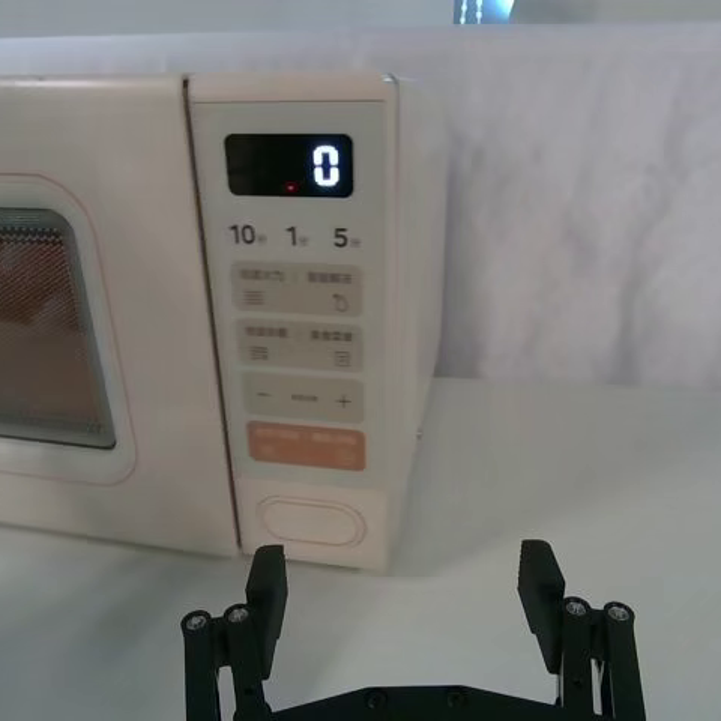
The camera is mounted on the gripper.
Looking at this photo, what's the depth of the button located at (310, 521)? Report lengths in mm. 306 millimeters
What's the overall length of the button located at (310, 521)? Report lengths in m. 0.054 meters
